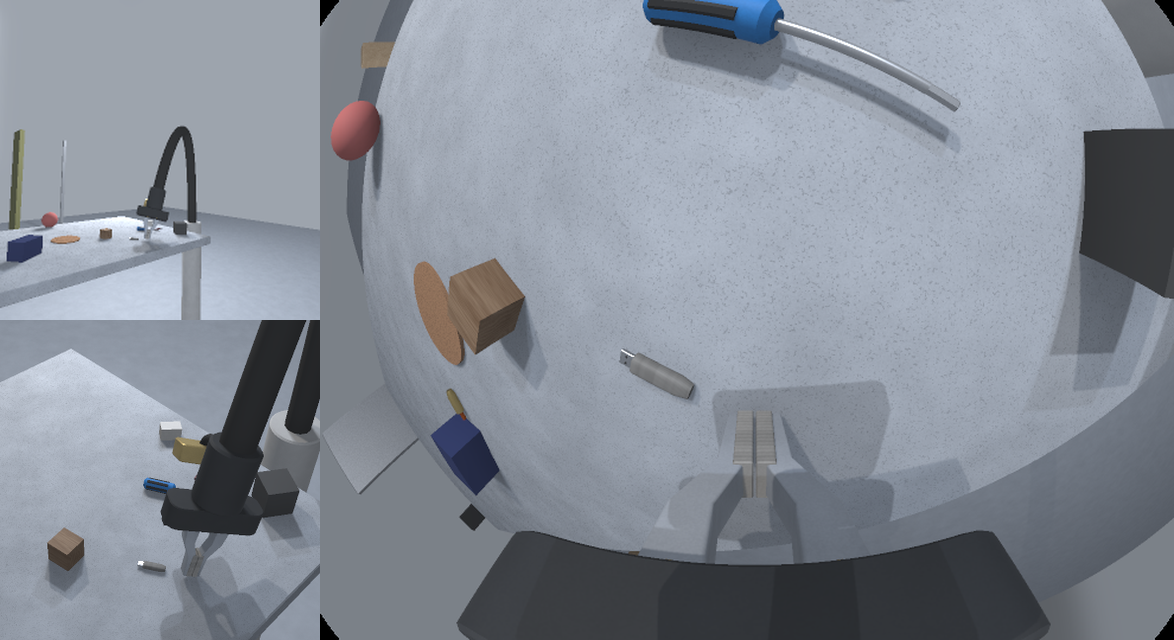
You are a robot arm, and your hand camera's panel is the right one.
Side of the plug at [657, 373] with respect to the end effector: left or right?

left

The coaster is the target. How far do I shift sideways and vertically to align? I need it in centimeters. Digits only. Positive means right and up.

(-27.4, 3.5)

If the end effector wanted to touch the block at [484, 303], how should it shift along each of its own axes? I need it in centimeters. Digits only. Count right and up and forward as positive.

(-13.6, 5.3, 0.5)

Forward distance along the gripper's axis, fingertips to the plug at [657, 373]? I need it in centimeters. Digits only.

0.7

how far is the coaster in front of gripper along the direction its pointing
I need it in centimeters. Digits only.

6.3

